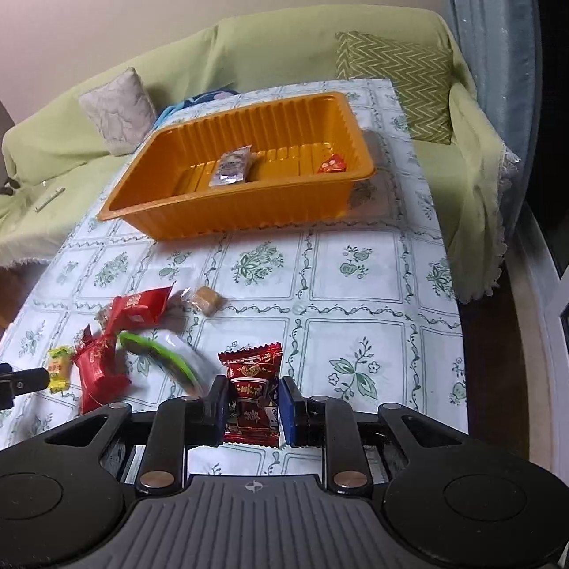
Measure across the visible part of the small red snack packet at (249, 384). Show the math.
True size ≈ 4.1 cm
Opposite edges: (249, 348), (249, 443)
Size in the image = 443 - 348 = 95 px
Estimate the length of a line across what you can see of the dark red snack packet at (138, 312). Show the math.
True size ≈ 3.0 cm
Opposite edges: (135, 293), (142, 327)
Size in the image = √((142 - 135)² + (327 - 293)²) = 35 px
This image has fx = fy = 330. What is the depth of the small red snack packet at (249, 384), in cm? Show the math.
Depth = focal length × true size / size in the image = 330 × 4.1 / 95 = 14.2 cm
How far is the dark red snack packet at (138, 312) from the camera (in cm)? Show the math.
Depth = focal length × true size / size in the image = 330 × 3.0 / 35 = 28.3 cm
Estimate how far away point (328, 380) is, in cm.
21.7
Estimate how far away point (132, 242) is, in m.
0.378
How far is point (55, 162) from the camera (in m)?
1.713
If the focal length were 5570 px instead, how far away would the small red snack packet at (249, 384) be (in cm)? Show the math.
Depth = focal length × true size / size in the image = 5570 × 4.1 / 95 = 240.4 cm
